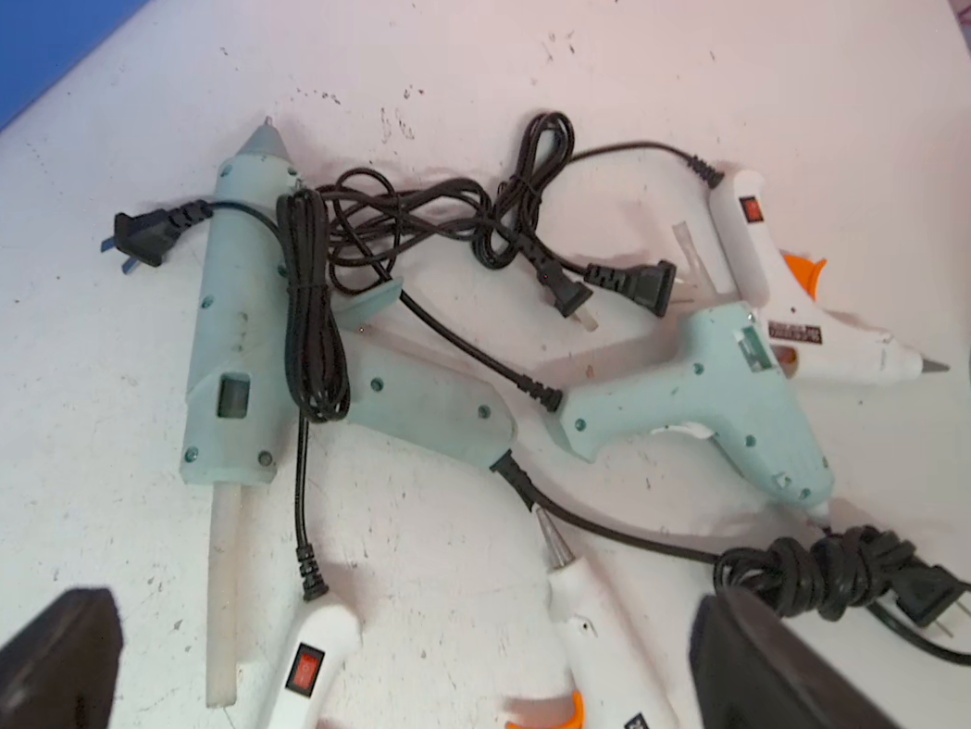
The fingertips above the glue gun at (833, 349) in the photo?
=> No
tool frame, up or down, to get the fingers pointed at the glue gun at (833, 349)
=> Down
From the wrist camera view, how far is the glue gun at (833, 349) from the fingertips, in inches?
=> About 12.6 in
